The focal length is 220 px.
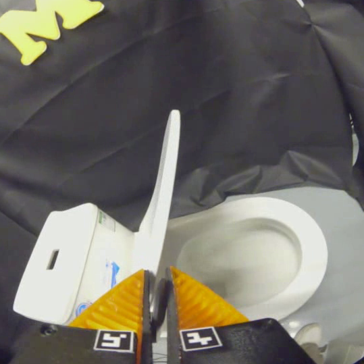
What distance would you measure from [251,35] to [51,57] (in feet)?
2.54

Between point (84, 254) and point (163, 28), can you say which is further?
point (163, 28)

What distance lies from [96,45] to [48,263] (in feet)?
2.74

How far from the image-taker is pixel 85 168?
1044 millimetres

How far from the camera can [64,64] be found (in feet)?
2.10

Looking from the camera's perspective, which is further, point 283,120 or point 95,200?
point 95,200

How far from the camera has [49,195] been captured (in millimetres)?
1154

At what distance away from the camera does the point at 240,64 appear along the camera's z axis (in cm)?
72.3

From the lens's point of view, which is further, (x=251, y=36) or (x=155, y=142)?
(x=155, y=142)

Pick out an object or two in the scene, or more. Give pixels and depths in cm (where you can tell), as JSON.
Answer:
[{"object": "white tank", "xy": [60, 261], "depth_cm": 39.2}, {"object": "open bowl", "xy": [240, 254]}, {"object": "oval seat", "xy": [310, 240]}]

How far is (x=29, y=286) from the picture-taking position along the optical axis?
0.35 m

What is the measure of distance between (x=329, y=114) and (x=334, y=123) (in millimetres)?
55

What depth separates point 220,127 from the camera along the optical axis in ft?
3.12

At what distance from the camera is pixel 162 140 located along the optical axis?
971 mm

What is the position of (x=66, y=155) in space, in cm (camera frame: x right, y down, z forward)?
(-57.0, -15.8, 96.9)

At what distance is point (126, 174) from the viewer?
42.88 inches

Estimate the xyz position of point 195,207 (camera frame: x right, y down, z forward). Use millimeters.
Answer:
(85, 180, 1334)

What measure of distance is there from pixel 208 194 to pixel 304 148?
642 millimetres
